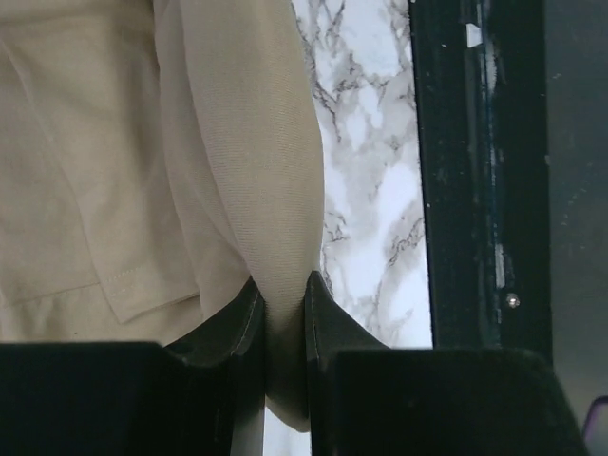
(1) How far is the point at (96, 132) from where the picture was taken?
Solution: Somewhere near 17.4 centimeters.
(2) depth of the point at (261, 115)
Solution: Looks like 11.1 centimeters.
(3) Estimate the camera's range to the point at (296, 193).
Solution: Around 11.5 centimeters.
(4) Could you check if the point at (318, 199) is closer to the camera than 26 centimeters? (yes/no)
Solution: Yes.
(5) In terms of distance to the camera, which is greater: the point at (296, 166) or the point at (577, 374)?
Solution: The point at (577, 374), it's more distant.
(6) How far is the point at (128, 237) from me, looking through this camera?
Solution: Roughly 18.4 centimeters.
